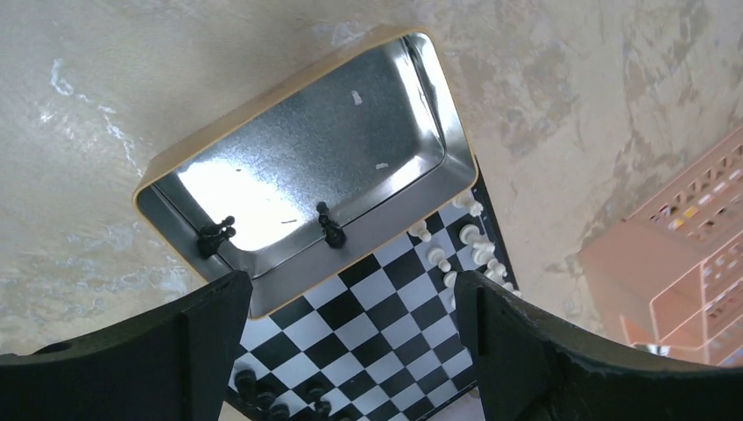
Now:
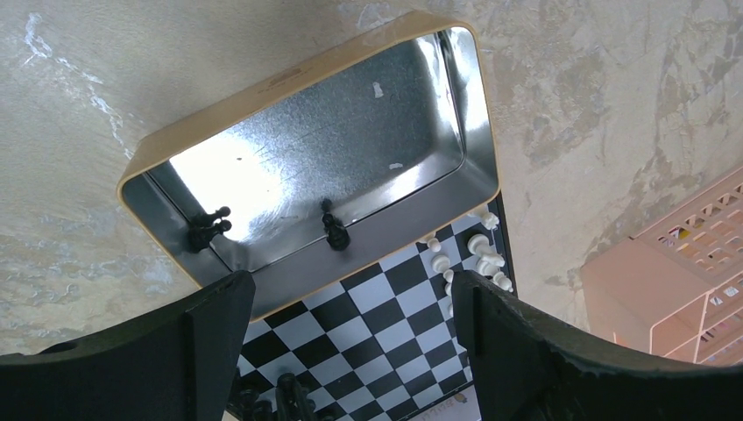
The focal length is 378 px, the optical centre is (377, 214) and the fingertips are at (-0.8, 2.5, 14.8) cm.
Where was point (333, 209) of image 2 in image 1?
[328, 210]
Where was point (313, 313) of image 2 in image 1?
[319, 312]
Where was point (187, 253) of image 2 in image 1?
[198, 259]
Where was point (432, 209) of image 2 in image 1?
[418, 202]
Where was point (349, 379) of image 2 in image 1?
[361, 378]
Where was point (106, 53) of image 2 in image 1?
[117, 87]
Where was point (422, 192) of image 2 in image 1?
[410, 188]
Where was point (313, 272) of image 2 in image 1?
[313, 270]
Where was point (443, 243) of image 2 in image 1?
[435, 235]
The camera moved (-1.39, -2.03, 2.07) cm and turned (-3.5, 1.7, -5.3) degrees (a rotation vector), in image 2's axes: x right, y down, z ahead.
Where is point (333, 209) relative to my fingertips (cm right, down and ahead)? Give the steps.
Same point in image 1: (328, 210)
Lens distortion: small
With the camera's turn undone = (328, 210) rotated by (3.5, -1.7, 5.3) degrees = (318, 182)
Shift in y = 182 - 209 = -27 px
Pixels from centre = 182 - 214 = -32 px
Depth = (focal length * move down - pixels from centre * move ahead) / shift = (378 * (-2.03) - (-32) * 2.07) / (-27) = (-767.34 - (-66.24)) / (-27) = -701.1 / (-27) = 26.0 cm
Right of the camera = (x - centre x) * depth / focal length = (333 - 377) * 26.0 / 378 = -3.0 cm
Down from the camera = (y - centre y) * depth / focal length = (209 - 214) * 26.0 / 378 = -0.3 cm
Offset = (right, down, depth) - fingertips = (-3.0, -0.3, 26.0) - (-0.8, 2.5, 14.8) = (-2.2, -2.8, 11.2) cm
If I closed now, would that point be between the fingertips? no
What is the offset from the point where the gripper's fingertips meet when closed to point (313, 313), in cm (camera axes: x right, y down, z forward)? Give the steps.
Same point in image 1: (319, 312)
Lens distortion: small
With the camera's turn undone = (319, 312) rotated by (3.5, -1.7, 5.3) degrees = (301, 282)
Shift in y = 282 - 313 = -31 px
Pixels from centre = 282 - 214 = 68 px
Depth = (focal length * move down - pixels from centre * move ahead) / shift = (378 * (-2.03) - 68 * 2.07) / (-31) = (-767.34 - 140.76) / (-31) = -908.1 / (-31) = 29.3 cm
Right of the camera = (x - centre x) * depth / focal length = (313 - 377) * 29.3 / 378 = -5.0 cm
Down from the camera = (y - centre y) * depth / focal length = (313 - 214) * 29.3 / 378 = 7.7 cm
Offset = (right, down, depth) - fingertips = (-5.0, 7.7, 29.3) - (-0.8, 2.5, 14.8) = (-4.2, 5.2, 14.5) cm
If I closed now, would that point be between the fingertips? no
